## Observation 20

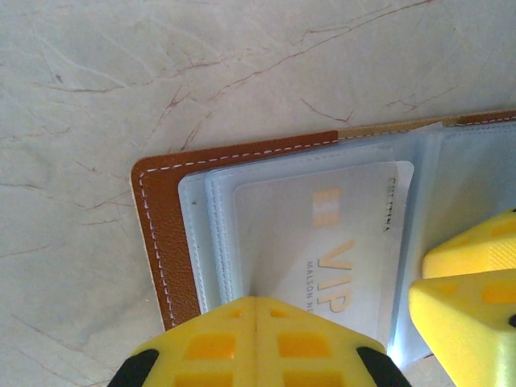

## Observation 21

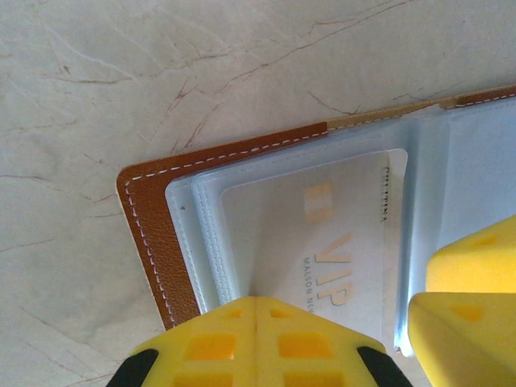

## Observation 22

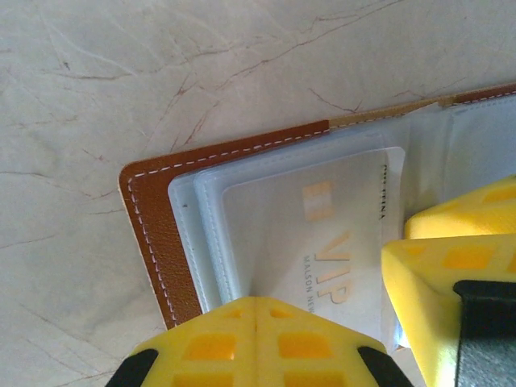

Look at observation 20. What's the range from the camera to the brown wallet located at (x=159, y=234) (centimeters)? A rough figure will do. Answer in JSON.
{"estimate_cm": 9}

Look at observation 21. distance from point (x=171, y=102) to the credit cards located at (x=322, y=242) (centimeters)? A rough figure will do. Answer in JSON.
{"estimate_cm": 6}

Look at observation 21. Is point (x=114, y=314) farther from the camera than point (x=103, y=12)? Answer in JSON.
{"estimate": true}

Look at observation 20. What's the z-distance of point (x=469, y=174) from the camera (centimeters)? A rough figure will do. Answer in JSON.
{"estimate_cm": 11}

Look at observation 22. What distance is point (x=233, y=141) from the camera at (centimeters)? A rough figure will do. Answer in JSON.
{"estimate_cm": 8}

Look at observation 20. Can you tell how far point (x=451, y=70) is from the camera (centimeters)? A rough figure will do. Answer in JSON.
{"estimate_cm": 10}

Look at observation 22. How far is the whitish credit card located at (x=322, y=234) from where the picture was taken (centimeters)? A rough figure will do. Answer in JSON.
{"estimate_cm": 9}

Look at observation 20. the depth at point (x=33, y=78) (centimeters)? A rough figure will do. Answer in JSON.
{"estimate_cm": 7}

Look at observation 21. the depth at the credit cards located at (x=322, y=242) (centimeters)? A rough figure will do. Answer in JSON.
{"estimate_cm": 9}

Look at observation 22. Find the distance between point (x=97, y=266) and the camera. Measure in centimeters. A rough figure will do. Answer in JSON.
{"estimate_cm": 9}

